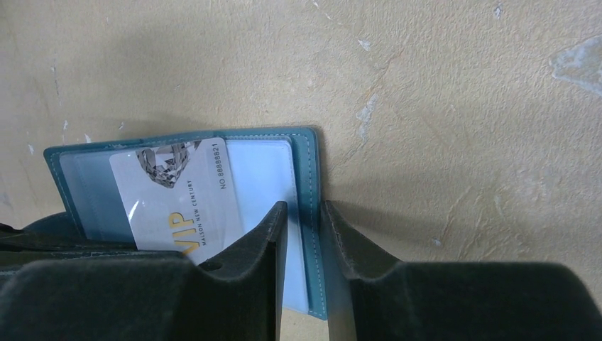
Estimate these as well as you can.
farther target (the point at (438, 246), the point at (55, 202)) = point at (55, 202)
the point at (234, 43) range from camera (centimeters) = 14
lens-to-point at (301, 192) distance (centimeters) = 15
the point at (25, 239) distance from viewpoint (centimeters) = 14
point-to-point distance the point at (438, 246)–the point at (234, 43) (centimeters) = 13
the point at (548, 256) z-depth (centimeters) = 12
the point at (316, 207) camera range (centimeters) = 15
